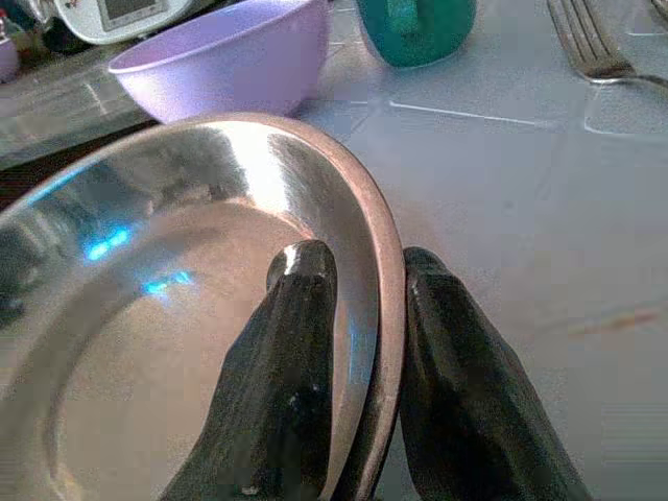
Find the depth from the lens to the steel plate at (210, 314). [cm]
15.2 centimeters

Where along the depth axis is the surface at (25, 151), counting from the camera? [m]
0.430 meters

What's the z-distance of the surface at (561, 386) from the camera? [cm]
9.8 centimeters

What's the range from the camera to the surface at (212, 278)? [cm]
16.2 centimeters

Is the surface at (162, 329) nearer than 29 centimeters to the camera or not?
yes

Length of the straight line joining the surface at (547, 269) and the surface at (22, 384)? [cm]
18.3 centimeters

